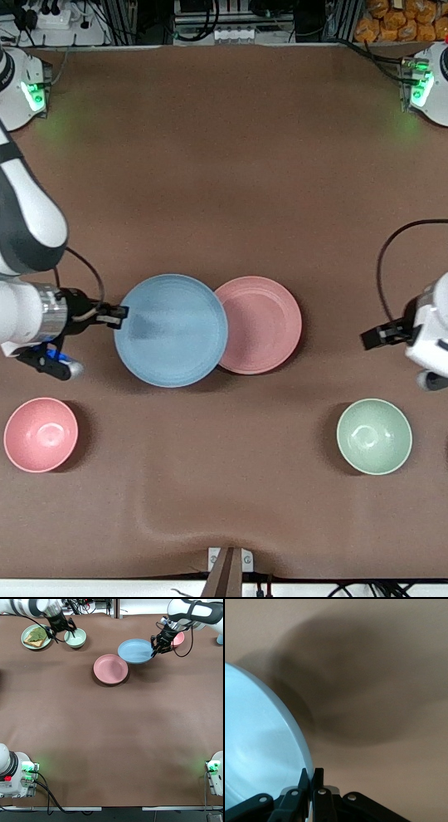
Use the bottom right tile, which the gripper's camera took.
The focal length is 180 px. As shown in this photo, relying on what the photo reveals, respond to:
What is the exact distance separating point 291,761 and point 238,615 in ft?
0.65

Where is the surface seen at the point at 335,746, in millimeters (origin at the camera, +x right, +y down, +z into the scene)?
(-1, 55, 276)

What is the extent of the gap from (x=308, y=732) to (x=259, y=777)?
9.2 centimetres

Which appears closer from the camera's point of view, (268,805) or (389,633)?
(268,805)

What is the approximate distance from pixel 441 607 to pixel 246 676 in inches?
7.21

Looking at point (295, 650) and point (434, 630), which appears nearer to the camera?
point (434, 630)

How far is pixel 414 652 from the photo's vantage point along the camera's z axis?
19.1 centimetres

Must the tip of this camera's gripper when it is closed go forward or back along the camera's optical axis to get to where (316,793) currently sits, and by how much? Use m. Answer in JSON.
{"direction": "back", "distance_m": 0.048}

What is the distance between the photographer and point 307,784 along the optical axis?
13.0 centimetres

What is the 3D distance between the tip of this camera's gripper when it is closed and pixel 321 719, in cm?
10.9

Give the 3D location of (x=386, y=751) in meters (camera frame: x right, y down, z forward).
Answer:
(0.070, 0.057, 0.256)

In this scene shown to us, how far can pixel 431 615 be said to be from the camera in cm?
17.4

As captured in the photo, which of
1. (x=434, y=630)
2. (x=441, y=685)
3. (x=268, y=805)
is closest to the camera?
(x=268, y=805)

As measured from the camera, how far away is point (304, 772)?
146 millimetres

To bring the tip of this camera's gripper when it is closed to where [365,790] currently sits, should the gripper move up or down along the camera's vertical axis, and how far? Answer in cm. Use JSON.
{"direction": "down", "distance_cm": 7.2}

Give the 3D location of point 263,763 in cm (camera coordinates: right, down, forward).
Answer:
(-9.2, 6.7, 22.0)

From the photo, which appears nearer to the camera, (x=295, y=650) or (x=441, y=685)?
(x=441, y=685)

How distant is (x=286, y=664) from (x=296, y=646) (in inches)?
1.10

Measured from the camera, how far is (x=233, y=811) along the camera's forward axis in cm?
9.4

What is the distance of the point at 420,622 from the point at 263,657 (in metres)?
0.19

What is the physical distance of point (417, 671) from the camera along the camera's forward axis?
199mm

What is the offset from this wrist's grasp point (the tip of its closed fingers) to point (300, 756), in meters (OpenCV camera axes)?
(-0.017, -0.011, 0.027)

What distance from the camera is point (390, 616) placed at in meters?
0.18

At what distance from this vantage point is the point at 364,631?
0.20m

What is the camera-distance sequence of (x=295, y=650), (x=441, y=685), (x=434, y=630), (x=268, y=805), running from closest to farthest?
1. (x=268, y=805)
2. (x=434, y=630)
3. (x=441, y=685)
4. (x=295, y=650)

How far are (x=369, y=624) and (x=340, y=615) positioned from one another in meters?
0.03

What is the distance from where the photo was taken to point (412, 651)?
19.1 centimetres
